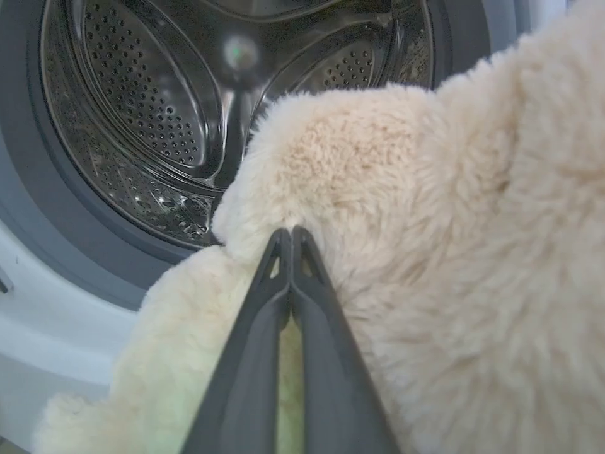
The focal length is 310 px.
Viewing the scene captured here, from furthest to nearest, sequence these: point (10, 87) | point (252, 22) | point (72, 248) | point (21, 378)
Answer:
point (252, 22), point (21, 378), point (72, 248), point (10, 87)

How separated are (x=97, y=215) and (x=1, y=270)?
0.075 metres

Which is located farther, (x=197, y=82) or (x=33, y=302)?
(x=197, y=82)

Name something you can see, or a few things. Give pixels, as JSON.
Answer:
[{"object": "drum", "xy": [149, 113]}]

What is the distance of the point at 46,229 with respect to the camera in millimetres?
196

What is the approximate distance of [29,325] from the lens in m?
0.243

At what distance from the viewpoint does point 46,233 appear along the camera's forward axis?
7.78 inches

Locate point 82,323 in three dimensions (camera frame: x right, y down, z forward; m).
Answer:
(-0.187, 0.082, 0.258)

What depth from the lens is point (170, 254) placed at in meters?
0.309

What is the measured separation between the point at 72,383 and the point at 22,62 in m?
0.263

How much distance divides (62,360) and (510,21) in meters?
0.409

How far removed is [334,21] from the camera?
48.8 centimetres

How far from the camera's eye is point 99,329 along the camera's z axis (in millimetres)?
265

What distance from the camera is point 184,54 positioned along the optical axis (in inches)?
18.60

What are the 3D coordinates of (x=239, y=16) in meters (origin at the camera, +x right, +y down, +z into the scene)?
(-0.096, -0.319, 0.454)

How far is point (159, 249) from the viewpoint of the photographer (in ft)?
0.994

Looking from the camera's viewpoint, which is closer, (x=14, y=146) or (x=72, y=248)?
(x=14, y=146)

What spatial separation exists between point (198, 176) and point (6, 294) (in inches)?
15.72
